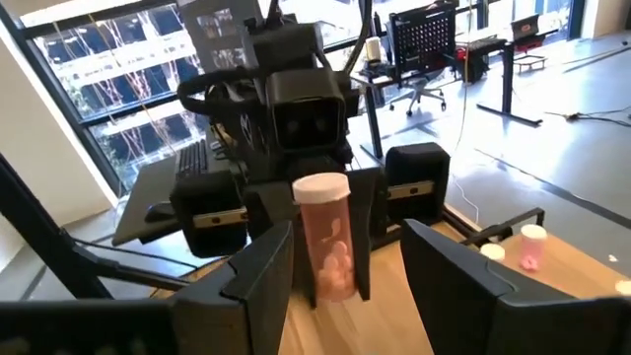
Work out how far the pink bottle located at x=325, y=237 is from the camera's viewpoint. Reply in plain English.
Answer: That's 0.15 metres.
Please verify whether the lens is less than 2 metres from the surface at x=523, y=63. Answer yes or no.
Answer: No
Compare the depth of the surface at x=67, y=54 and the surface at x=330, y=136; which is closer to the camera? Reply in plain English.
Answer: The surface at x=330, y=136 is the nearer one.
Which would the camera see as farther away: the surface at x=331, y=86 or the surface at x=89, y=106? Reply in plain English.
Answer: It would be the surface at x=89, y=106.
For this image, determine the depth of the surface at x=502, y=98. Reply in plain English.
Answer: The camera is 3.05 metres from the surface at x=502, y=98.
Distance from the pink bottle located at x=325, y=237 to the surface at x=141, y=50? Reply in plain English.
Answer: Straight line: 3.47 metres.
